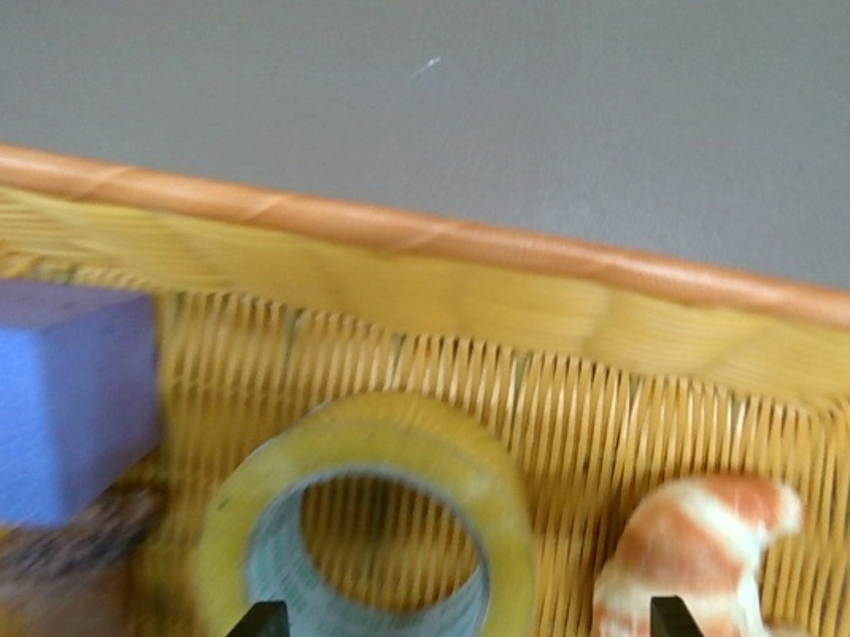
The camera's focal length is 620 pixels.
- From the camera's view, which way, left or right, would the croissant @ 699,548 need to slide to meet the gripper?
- Left.
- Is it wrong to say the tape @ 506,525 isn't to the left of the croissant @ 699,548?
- Yes.
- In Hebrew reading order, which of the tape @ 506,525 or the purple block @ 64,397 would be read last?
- The purple block.
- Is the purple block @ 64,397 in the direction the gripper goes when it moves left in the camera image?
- Yes.
